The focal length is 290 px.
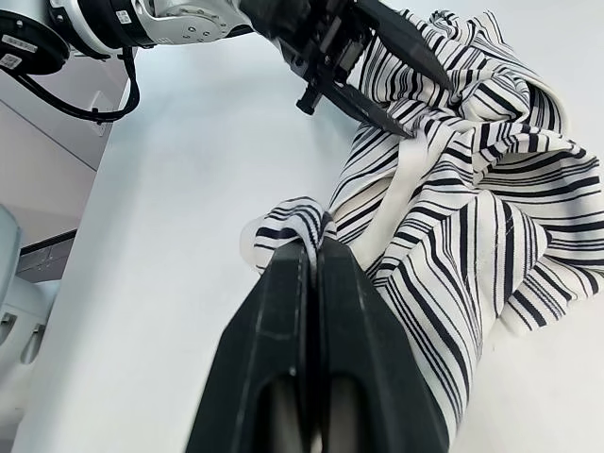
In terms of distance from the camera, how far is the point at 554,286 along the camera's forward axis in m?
0.13

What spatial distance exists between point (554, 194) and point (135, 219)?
1.053ft

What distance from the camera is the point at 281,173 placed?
0.26 meters

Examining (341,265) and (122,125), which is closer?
(341,265)

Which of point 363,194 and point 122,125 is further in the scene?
point 122,125

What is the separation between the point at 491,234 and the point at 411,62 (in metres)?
0.11

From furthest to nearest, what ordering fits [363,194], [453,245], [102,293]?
[102,293], [363,194], [453,245]

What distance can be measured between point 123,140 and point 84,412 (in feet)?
0.95

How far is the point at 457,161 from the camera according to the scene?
14.5 cm

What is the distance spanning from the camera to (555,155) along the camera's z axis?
0.465 ft

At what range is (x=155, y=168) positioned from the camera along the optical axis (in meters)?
0.31

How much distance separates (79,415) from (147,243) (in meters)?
0.14

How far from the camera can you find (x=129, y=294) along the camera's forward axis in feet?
0.79

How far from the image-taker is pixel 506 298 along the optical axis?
126mm

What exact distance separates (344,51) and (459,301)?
165 mm

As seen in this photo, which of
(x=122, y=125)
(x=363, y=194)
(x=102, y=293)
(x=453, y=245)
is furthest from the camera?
(x=122, y=125)

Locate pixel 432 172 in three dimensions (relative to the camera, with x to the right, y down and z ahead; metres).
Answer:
(0.066, -0.035, 0.148)

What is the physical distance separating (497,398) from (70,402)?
29.0 centimetres

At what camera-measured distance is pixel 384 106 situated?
0.695 feet

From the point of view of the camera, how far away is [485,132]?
5.86 inches

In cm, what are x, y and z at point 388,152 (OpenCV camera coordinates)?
(5.3, -5.6, 18.2)

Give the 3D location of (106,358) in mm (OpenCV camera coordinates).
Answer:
(-157, 93, 227)

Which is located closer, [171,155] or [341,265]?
[341,265]
